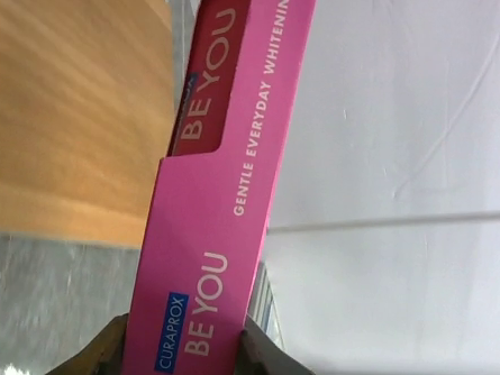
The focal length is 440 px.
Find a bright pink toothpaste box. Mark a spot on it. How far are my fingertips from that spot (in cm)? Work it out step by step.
Where the fingertips would meet: at (182, 305), depth ≈ 14.9 cm
Bright pink toothpaste box: at (217, 175), depth ≈ 11.7 cm
Ahead = object depth - fingertip depth = 11.7 - 14.9 = -3.2 cm
Right of the fingertips ≈ 1.0 cm
Down from the fingertips ≈ -3.8 cm
Total distance = sqrt(ahead^2 + right^2 + down^2) = sqrt((-3.2)^2 + 1.0^2 + (-3.8)^2) = 5.1 cm
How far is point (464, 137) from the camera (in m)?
0.480
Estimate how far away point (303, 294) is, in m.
0.714
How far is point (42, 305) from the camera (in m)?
0.205
